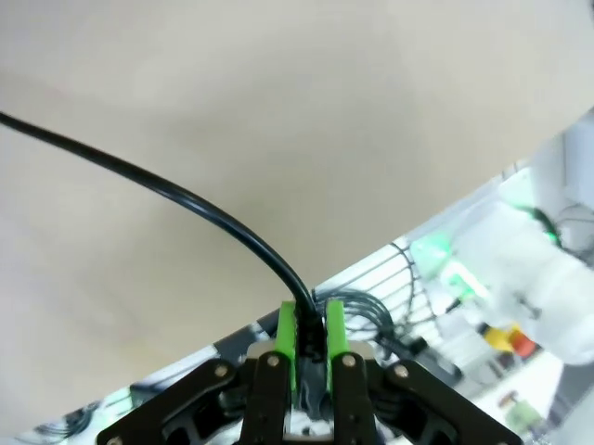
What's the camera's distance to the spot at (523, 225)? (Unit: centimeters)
40.6 cm

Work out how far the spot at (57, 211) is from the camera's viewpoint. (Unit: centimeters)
20.4 cm

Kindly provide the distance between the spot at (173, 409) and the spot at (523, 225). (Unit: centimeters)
48.7 cm

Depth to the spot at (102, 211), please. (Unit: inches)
8.3 in

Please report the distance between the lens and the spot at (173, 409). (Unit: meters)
0.080 m

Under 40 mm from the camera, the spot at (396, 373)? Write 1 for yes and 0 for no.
0

